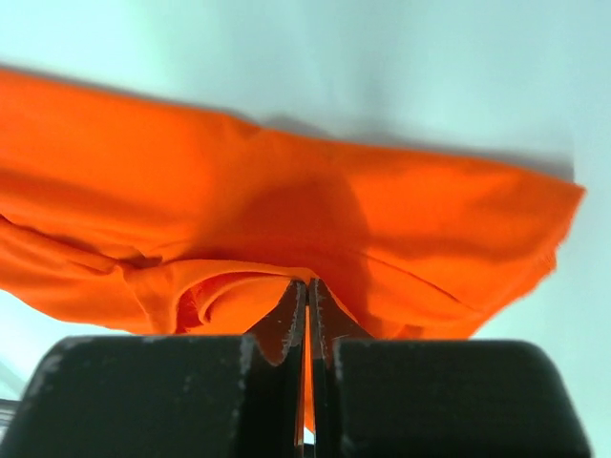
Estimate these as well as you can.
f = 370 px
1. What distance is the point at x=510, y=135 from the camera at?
16.3cm.
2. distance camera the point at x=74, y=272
26.1cm.
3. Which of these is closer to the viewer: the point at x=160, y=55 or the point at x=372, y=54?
The point at x=372, y=54.
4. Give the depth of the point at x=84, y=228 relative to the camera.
24.2cm.
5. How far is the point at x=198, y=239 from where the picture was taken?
21.8cm.
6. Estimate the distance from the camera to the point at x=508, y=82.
15.1cm.
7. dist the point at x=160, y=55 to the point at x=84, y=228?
13.2cm.
